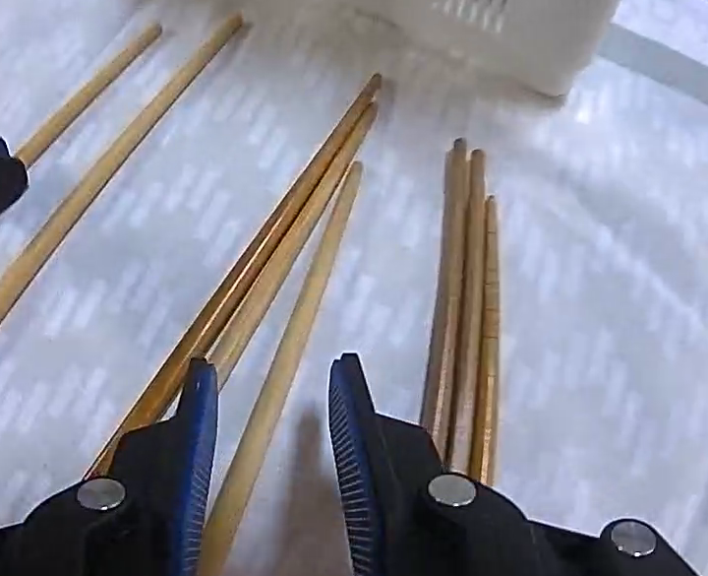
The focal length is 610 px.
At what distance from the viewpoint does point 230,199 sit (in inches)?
6.91

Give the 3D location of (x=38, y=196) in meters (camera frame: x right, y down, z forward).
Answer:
(-0.101, -0.028, 0.175)

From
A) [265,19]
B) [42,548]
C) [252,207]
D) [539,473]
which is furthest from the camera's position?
[265,19]

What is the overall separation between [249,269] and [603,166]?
0.116 metres

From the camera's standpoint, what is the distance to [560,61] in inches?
6.83

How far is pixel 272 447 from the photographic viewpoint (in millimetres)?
150

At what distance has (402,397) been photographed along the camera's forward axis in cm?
15.6

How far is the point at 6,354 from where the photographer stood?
0.510 ft

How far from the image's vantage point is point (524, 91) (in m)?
0.193

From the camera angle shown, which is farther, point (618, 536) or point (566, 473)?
point (566, 473)

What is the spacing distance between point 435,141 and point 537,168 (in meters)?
0.034

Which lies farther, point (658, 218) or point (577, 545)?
point (658, 218)

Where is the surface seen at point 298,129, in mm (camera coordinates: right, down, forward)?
(-17, -49, 185)

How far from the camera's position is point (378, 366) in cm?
15.9

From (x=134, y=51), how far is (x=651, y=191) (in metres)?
0.185

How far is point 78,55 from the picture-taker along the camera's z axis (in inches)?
7.72

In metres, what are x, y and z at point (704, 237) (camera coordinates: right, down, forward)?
(0.115, -0.013, 0.174)

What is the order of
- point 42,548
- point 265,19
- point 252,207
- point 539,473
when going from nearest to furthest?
point 42,548 → point 539,473 → point 252,207 → point 265,19

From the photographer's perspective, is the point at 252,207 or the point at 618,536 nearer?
the point at 618,536

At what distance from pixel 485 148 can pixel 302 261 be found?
0.223ft

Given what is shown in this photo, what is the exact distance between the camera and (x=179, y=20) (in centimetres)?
20.2

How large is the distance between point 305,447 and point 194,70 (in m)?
0.129
